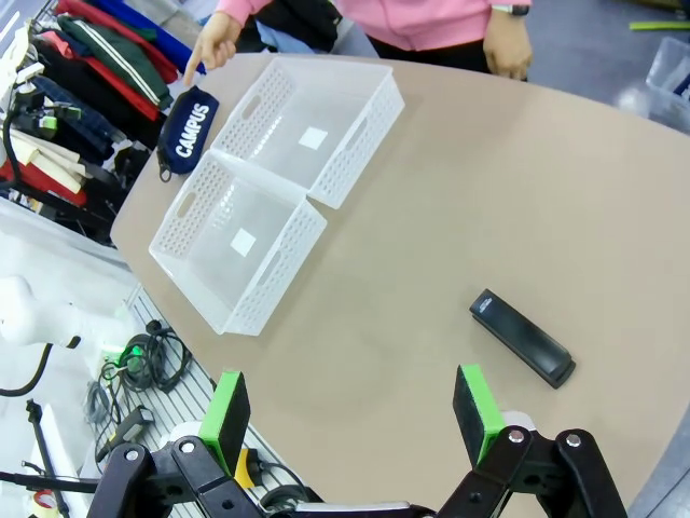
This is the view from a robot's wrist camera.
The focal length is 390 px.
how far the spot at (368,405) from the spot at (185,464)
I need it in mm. ~367 mm.
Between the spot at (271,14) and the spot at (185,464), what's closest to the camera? The spot at (185,464).
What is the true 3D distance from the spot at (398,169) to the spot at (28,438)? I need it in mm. ~1687 mm.
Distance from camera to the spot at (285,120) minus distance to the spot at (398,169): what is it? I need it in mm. ~164 mm.
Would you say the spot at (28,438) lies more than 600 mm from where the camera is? Yes.
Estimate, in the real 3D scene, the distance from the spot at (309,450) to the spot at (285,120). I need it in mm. ~553 mm.
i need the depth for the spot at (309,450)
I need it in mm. ~445 mm.
